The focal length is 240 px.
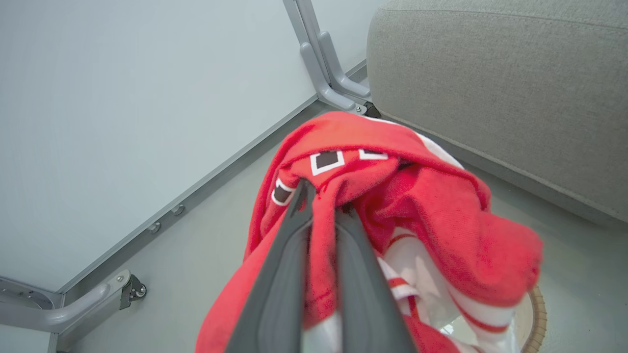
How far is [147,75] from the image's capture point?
55.2cm

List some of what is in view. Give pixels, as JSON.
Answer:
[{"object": "clothing", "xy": [431, 211]}]

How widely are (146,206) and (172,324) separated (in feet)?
1.142

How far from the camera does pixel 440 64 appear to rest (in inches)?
15.10

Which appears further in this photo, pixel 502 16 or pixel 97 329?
pixel 97 329

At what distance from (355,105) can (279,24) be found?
1.045 feet

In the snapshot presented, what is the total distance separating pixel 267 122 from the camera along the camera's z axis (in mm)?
801

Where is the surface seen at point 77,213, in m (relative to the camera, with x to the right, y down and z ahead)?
(-0.636, 0.072, 0.604)

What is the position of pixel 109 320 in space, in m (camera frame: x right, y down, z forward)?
(-0.594, 0.386, 0.648)

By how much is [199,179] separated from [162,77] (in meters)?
0.311

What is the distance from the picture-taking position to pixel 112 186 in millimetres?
625

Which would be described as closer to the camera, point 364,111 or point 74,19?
point 74,19

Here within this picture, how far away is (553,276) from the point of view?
0.395m

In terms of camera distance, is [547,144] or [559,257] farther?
[559,257]

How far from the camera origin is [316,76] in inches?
31.51

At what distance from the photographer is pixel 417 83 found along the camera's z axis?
0.442 metres

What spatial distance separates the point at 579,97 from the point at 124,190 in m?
0.937

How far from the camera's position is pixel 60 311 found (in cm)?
56.6
